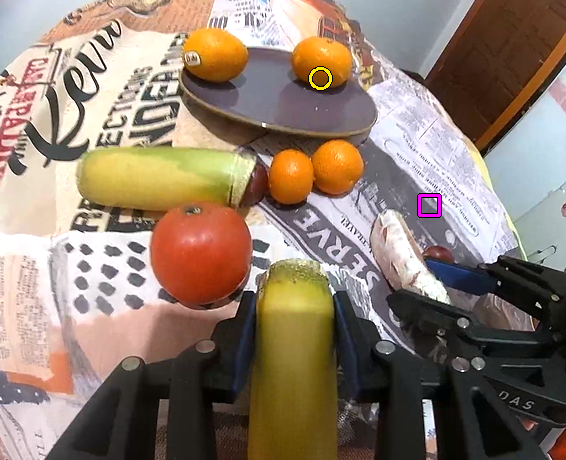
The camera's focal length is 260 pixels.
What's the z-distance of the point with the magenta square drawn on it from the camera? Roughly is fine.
Close to 0.20 meters.
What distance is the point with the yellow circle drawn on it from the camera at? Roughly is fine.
About 0.23 meters.
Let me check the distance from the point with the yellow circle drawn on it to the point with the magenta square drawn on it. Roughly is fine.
About 0.17 meters apart.
